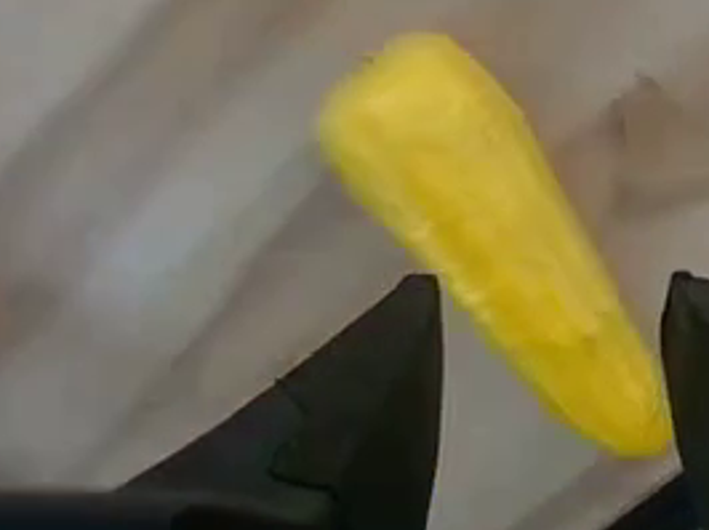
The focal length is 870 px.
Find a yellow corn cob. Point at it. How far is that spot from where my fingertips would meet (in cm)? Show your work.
Where the fingertips would meet: at (556, 310), depth ≈ 11.0 cm
Yellow corn cob: at (430, 147), depth ≈ 17.1 cm
Forward = object depth − fingertip depth = 17.1 − 11.0 = 6.1 cm
Right of the fingertips ≈ -1.9 cm
Down from the fingertips ≈ -2.1 cm
Total distance = √(forward² + right² + down²) = √(6.1² + (-1.9)² + (-2.1)²) = 6.7 cm
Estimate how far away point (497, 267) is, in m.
0.18
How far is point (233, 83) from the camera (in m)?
0.20
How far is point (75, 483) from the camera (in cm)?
23.8
